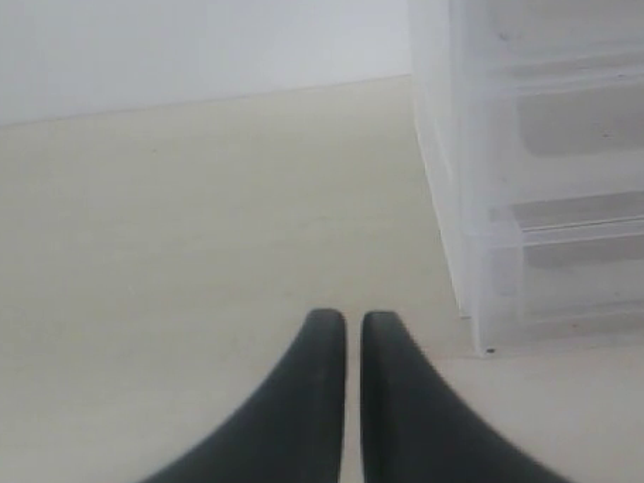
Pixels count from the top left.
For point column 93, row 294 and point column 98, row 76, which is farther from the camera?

Point column 98, row 76.

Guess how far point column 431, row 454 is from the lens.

0.07 meters.

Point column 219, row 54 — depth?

0.66 meters.

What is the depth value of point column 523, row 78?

0.29 meters.

